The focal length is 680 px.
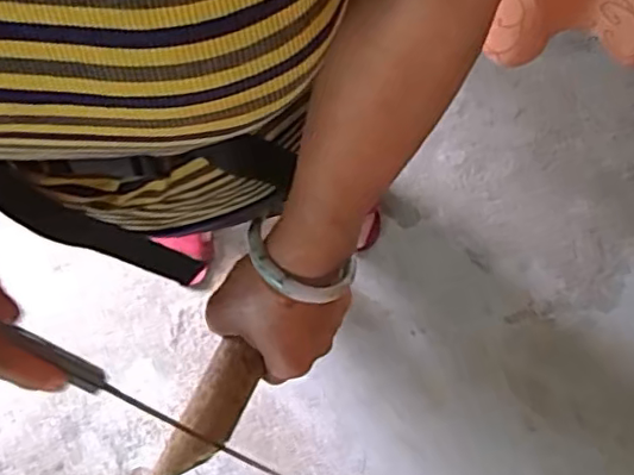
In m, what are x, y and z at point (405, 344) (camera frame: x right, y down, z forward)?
(0.174, 0.210, 1.317)

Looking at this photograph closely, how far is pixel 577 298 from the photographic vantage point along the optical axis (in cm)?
130.8

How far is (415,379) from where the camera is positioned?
4.270ft

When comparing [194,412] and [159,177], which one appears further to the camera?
[194,412]

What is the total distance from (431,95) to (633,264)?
114.9 centimetres

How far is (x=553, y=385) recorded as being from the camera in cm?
127.4

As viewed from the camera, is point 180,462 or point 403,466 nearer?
point 180,462

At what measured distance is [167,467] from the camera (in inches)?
17.44

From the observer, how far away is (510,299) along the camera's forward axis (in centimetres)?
131.6

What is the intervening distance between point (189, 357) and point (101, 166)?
3.240ft

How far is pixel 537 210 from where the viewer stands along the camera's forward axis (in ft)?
4.43

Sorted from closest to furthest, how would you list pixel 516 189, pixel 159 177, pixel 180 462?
pixel 159 177 → pixel 180 462 → pixel 516 189

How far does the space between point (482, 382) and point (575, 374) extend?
0.18 metres

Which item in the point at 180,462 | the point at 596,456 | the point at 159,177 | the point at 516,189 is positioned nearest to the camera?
the point at 159,177

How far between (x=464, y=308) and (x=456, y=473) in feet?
1.02

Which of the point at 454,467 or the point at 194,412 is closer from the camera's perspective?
the point at 194,412

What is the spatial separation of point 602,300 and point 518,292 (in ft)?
0.55

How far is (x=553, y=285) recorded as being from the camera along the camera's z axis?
1314mm

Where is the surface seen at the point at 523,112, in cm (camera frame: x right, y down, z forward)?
(42.9, -25.7, 137.8)

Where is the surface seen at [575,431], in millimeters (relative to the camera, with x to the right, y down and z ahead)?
(490, 368, 1251)

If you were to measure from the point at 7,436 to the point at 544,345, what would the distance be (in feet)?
3.38

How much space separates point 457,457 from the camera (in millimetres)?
1261

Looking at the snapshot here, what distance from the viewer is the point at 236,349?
45.5 cm
